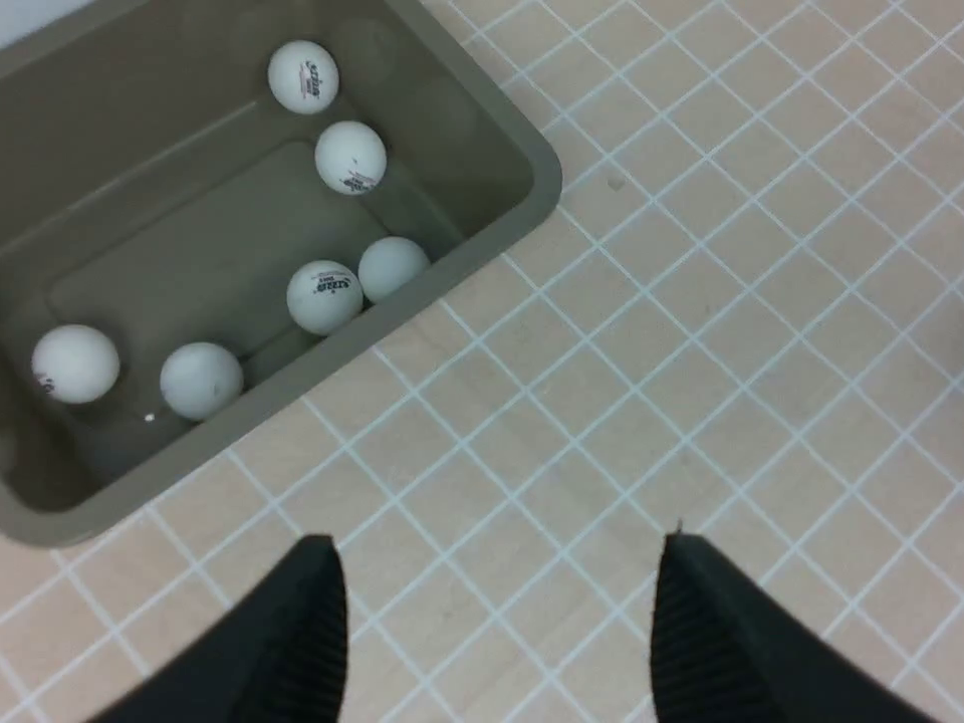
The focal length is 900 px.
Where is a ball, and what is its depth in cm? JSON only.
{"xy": [347, 147], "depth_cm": 49.8}
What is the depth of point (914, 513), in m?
0.491
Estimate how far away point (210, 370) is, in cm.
45.1
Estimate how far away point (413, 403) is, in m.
0.491
